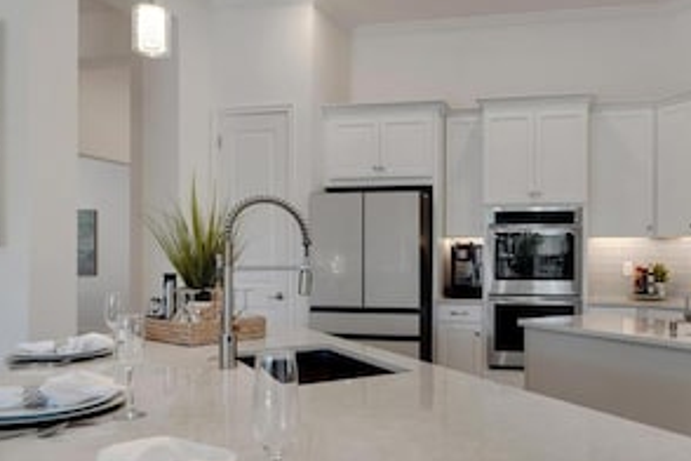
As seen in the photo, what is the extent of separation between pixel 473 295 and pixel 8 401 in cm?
379

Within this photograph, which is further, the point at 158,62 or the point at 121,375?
the point at 158,62

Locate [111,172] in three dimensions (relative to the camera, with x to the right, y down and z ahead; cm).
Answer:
(-204, -52, 654)

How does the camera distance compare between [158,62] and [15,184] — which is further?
[158,62]

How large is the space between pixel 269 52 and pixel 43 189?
6.70 ft

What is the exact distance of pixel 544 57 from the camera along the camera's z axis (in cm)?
534

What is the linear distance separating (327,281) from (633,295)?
2.33 metres

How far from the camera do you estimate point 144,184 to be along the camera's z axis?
544 cm

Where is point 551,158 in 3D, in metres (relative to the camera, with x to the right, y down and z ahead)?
(1.56, -0.54, 4.75)

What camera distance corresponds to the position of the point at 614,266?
16.1ft

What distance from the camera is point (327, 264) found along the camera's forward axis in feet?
16.3

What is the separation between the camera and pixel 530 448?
116 centimetres

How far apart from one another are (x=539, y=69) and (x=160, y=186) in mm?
3152

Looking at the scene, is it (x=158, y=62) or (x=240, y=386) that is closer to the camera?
(x=240, y=386)

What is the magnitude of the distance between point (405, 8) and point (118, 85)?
2.97 meters

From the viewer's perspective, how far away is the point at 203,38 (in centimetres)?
540

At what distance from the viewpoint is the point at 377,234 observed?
4.96 metres

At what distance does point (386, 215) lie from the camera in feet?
16.2

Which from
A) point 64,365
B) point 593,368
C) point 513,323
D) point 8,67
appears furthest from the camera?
point 513,323

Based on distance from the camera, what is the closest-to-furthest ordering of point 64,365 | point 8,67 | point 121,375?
point 121,375 → point 64,365 → point 8,67

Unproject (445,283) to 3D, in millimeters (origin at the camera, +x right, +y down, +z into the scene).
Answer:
(817, 420, 5113)

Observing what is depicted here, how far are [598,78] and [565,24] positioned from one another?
535 mm

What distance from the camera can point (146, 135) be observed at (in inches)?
214
